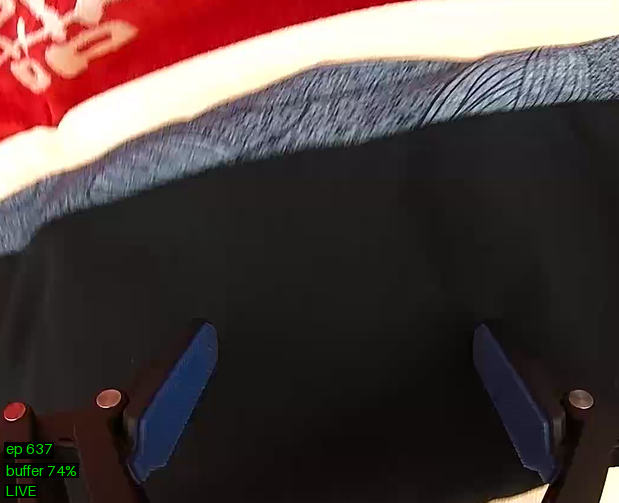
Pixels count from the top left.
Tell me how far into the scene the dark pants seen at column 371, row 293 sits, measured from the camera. 12.8 cm
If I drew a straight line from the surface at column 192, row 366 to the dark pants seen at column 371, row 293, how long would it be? 6.5 cm
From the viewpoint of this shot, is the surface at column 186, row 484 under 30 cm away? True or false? True
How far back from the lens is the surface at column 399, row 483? 10.6 cm
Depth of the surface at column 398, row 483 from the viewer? 10.7 cm
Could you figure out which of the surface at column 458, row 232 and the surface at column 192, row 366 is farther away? The surface at column 458, row 232
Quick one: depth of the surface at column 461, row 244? 12.2 cm
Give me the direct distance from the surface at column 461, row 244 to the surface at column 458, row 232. 0.5 cm
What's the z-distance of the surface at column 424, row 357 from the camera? 11.7 cm
